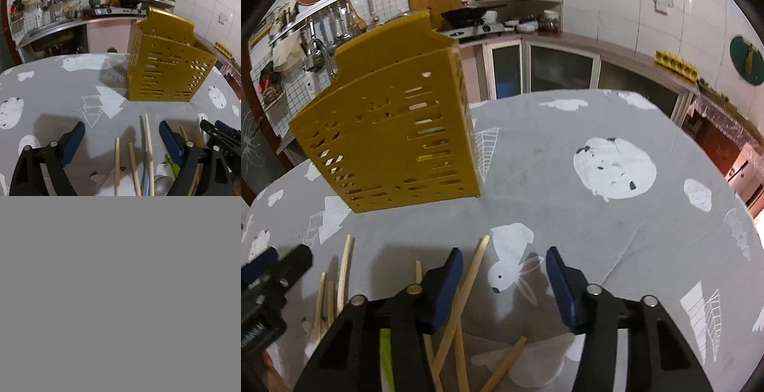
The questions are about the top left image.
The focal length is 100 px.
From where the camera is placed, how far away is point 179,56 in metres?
0.125

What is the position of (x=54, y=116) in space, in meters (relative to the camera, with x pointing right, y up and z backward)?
(-0.120, -0.034, -0.163)

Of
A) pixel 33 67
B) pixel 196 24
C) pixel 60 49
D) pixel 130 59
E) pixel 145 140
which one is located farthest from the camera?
pixel 196 24

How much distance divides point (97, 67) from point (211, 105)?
32.9 cm

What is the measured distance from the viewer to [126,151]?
0.474 feet

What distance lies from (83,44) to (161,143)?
3.477 ft

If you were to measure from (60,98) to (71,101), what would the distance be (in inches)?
1.14

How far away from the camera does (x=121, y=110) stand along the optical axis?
0.188m

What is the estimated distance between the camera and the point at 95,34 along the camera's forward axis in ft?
2.738

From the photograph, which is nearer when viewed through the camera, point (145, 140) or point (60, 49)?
point (145, 140)

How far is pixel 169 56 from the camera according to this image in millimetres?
128

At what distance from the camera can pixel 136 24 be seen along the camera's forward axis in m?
0.140

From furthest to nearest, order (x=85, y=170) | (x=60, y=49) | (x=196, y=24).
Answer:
(x=196, y=24) → (x=60, y=49) → (x=85, y=170)

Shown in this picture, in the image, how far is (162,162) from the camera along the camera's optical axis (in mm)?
134

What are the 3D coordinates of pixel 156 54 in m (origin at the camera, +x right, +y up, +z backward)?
(0.047, 0.058, -0.125)

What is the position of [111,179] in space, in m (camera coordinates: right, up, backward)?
(-0.012, -0.116, -0.116)

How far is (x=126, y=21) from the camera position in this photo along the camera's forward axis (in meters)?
0.927

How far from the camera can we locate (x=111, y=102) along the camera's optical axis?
19.5cm

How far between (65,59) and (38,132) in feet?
0.698

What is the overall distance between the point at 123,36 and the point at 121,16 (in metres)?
0.277

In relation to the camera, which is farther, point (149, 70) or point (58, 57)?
point (58, 57)

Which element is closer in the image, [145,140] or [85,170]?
[85,170]

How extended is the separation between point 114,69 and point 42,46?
816 mm
